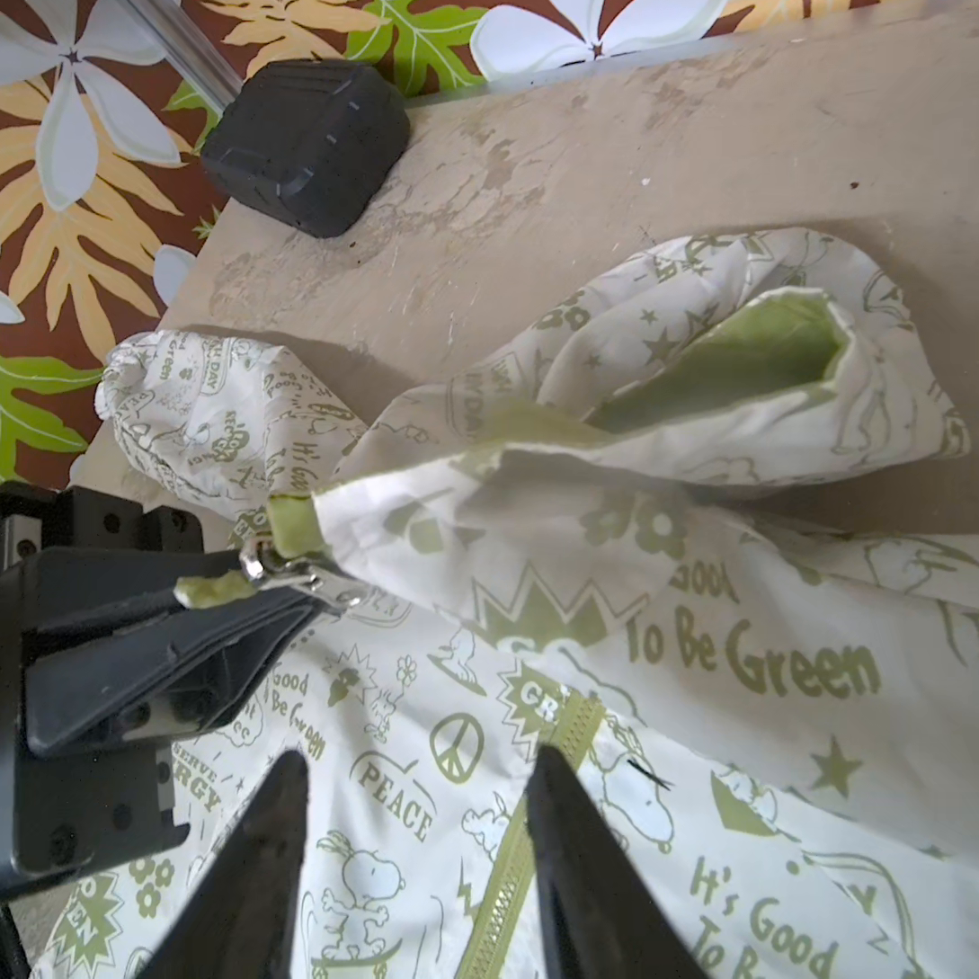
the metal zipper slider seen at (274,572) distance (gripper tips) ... 0.058 m
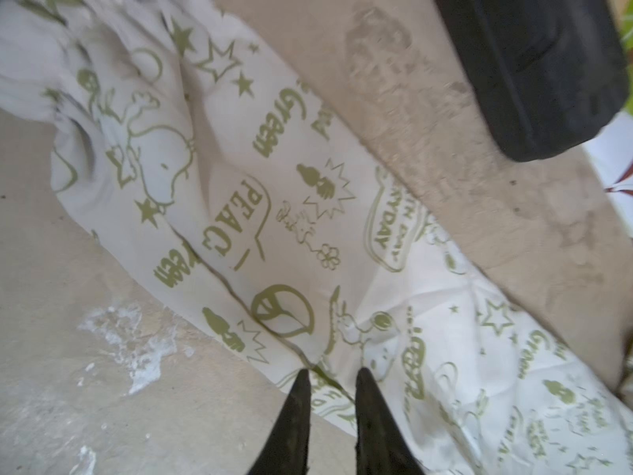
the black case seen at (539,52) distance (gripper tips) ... 0.257 m
